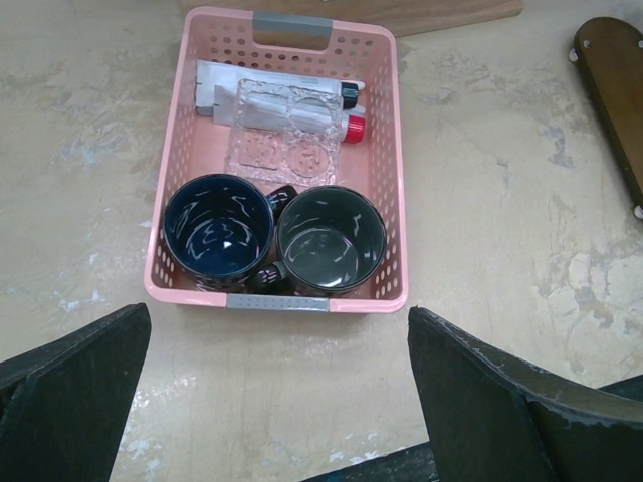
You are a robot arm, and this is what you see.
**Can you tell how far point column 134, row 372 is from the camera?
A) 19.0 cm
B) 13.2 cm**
B

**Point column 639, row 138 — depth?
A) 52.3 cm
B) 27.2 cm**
A

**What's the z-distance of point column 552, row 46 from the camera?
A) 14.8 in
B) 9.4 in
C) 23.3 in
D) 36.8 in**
C

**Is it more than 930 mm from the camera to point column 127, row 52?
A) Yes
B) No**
B

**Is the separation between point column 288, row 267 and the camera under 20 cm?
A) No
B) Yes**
A

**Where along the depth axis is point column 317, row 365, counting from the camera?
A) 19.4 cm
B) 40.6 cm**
B

